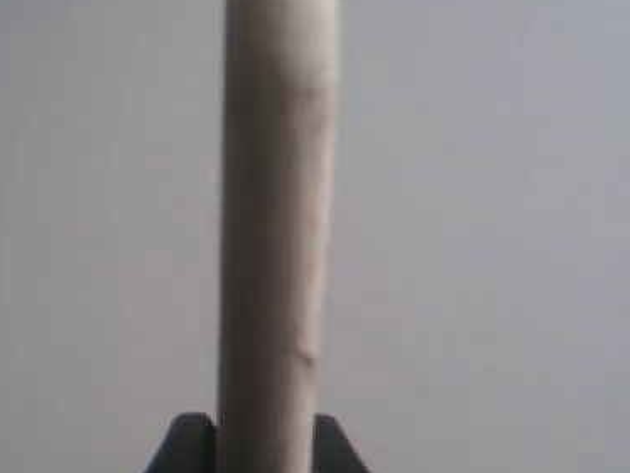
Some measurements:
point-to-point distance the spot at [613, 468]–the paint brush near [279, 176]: 0.560m
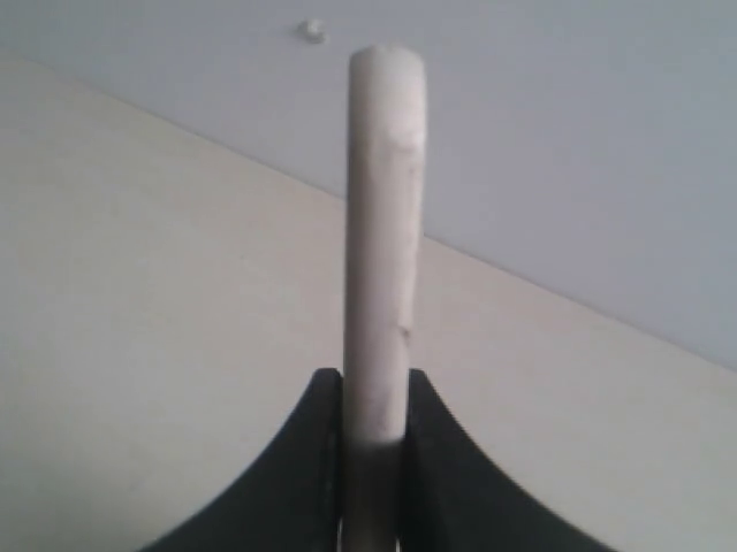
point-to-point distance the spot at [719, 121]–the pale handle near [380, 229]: 0.351m
